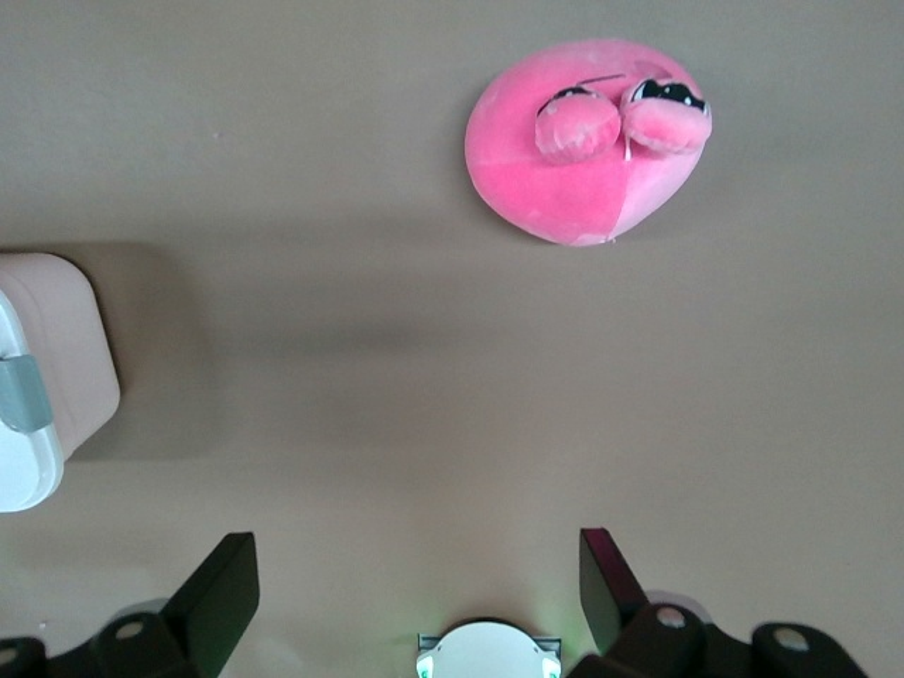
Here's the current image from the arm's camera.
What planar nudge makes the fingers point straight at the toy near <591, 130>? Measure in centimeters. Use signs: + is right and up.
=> (+9.0, +16.2)
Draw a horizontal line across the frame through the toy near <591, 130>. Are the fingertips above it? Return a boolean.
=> false
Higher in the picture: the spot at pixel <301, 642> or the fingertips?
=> the fingertips
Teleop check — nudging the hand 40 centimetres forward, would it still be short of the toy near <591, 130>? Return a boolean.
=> false
